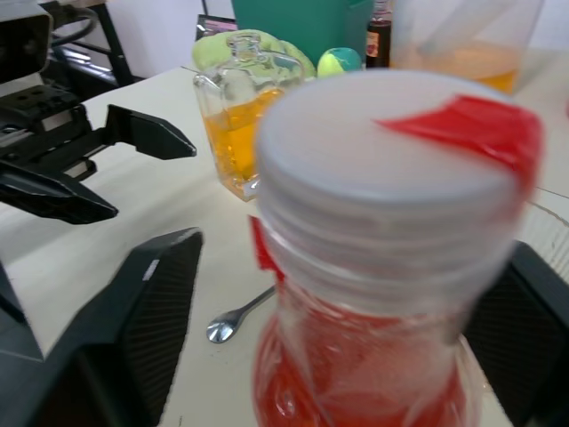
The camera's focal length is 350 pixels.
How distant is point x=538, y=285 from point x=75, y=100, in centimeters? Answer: It comes to 25cm.
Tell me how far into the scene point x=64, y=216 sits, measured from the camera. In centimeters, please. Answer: The camera is 18cm from point x=64, y=216.
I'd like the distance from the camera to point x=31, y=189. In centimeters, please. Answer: It's 17cm away.
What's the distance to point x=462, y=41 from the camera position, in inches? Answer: About 16in from the camera.
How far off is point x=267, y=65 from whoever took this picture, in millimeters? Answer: 307mm, roughly.
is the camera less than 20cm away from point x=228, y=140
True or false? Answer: false
